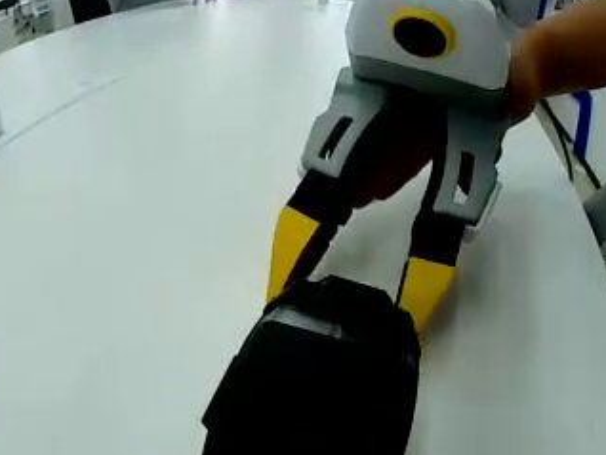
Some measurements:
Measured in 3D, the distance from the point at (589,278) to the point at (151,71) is 576 millimeters.
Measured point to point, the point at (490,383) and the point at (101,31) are 1072 millimeters apart.
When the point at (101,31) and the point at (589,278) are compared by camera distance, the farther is the point at (101,31).
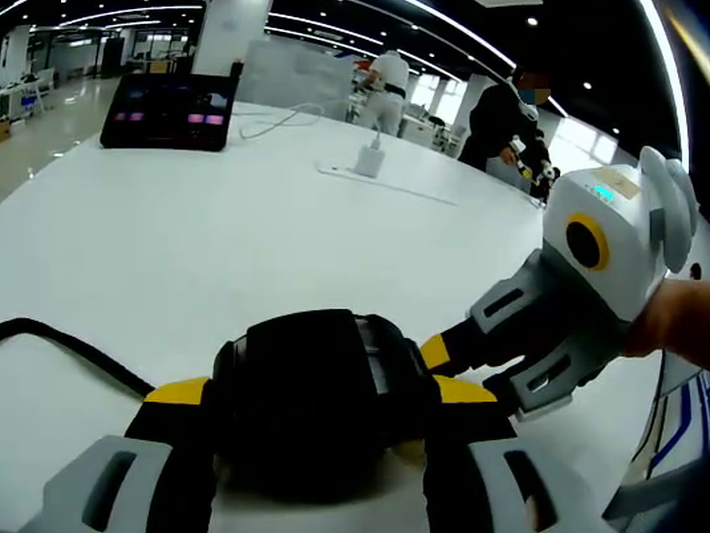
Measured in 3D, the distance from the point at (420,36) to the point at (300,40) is 2690 millimeters.
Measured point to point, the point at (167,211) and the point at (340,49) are 6863 millimeters apart.
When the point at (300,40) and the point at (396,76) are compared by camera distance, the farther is the point at (300,40).
